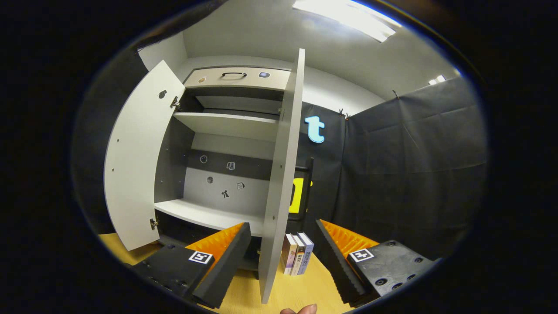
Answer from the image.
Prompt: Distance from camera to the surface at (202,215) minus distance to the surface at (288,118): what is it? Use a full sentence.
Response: Along the optical axis, the surface at (202,215) lies beyond the surface at (288,118) by 9.4 inches.

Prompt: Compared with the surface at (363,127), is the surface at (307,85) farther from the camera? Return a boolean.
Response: true

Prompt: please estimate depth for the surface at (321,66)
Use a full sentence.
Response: The surface at (321,66) is at a depth of 66.0 inches.

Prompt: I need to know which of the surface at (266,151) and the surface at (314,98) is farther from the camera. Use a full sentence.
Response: Between the surface at (266,151) and the surface at (314,98), the one lying at greater depth is the surface at (314,98).

